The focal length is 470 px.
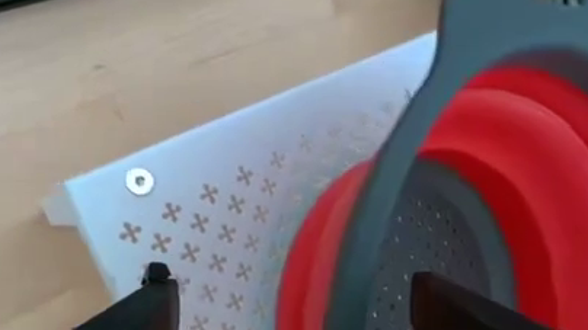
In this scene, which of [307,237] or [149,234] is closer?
[149,234]

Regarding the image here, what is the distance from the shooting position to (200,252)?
0.529ft

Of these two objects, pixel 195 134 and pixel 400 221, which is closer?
pixel 195 134

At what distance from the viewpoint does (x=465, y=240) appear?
22.9cm

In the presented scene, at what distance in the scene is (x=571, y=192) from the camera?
210mm

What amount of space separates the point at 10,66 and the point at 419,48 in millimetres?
220

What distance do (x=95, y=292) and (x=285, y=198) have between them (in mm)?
154

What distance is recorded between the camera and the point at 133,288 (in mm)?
147

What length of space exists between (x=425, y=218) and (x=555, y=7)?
10.0 centimetres

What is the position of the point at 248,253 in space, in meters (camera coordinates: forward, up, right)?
(0.172, -0.033, -0.017)

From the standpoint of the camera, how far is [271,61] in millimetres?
351

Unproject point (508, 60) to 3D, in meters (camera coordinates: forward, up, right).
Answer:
(0.140, 0.029, 0.059)

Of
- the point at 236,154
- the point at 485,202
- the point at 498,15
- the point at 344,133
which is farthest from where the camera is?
the point at 485,202

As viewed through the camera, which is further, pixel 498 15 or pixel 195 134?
pixel 195 134

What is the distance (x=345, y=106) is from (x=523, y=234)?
10.6 cm

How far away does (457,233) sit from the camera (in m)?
0.23

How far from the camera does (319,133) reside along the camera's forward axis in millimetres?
196

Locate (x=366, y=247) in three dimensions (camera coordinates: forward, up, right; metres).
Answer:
(0.103, -0.018, 0.015)

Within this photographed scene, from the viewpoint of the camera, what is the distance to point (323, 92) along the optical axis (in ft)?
0.66

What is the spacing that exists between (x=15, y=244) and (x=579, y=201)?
280 millimetres

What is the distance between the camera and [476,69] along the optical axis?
12.4cm

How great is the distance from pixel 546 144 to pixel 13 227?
26.4cm

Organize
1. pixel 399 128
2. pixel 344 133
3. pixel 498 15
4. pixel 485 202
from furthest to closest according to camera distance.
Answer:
pixel 485 202
pixel 344 133
pixel 498 15
pixel 399 128
